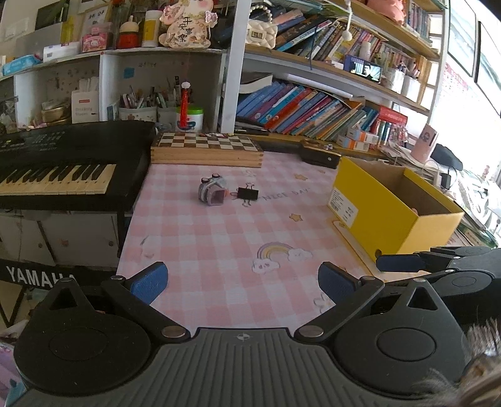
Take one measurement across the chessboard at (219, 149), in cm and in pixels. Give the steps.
Physical size: about 27.9 cm
Edges: (151, 147), (262, 151)
Apparent size = sqrt((262 - 151)^2 + (151 - 147)^2) = 111 px
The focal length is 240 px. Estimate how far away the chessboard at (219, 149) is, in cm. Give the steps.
Distance from the camera = focal length * physical size / apparent size = 240 * 27.9 / 111 = 60.3 cm
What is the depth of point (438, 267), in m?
0.149
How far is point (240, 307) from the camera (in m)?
0.258
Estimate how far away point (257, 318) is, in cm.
24.8
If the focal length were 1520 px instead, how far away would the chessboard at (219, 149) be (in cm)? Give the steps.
Distance from the camera = focal length * physical size / apparent size = 1520 * 27.9 / 111 = 382.1 cm
